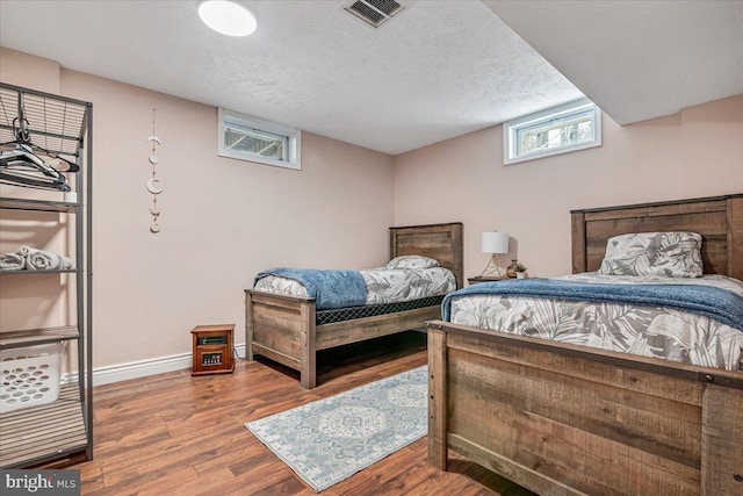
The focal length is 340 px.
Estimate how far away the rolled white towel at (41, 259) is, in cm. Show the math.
Edges: (17, 252), (72, 266)
True size ≈ 30.9 cm
Apparent size = sqrt((72 - 17)^2 + (266 - 252)^2) = 57 px
Depth = focal length * true size / apparent size = 340 * 30.9 / 57 = 184.3 cm
